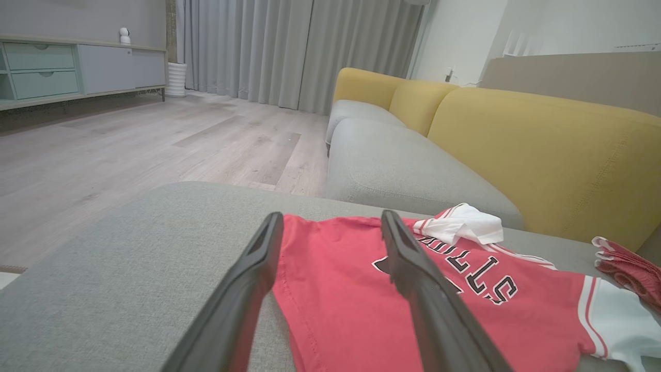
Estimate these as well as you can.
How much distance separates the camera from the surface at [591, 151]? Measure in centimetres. 62.8 cm, roughly.
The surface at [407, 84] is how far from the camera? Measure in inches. It's 93.7 in away.
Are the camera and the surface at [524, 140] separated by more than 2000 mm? no
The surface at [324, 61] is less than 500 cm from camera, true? yes
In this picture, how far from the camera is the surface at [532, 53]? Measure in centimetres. The depth is 147.4 cm.
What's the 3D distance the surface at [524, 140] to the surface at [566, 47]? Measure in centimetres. The distance is about 89.9 cm.
